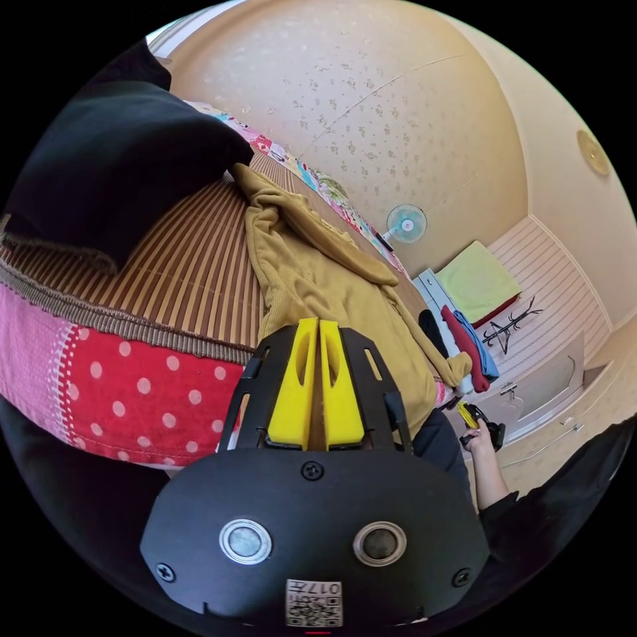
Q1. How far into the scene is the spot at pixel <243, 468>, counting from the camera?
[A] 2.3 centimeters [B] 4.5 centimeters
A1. B

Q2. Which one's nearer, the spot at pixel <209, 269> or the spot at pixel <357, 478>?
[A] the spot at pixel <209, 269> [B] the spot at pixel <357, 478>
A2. B

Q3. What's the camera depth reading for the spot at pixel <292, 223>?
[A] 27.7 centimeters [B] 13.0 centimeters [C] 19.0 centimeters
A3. A

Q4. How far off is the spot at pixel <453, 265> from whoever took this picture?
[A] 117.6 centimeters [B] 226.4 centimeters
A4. B

